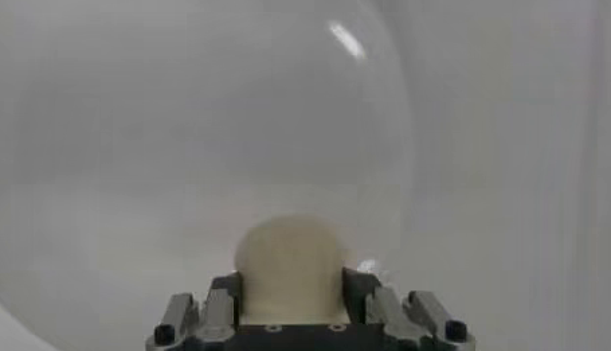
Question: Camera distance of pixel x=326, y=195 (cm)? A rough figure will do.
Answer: 34

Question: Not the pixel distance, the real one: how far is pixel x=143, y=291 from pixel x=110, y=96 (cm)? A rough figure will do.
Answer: 13

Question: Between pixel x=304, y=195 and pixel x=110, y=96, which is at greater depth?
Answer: pixel x=304, y=195

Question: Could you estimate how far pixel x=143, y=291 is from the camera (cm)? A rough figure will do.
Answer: 30

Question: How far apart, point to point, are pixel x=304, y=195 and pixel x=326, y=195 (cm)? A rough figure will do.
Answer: 2

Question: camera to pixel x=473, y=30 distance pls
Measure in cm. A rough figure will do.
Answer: 37

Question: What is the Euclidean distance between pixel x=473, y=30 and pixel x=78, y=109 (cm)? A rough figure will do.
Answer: 31

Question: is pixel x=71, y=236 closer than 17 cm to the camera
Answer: no

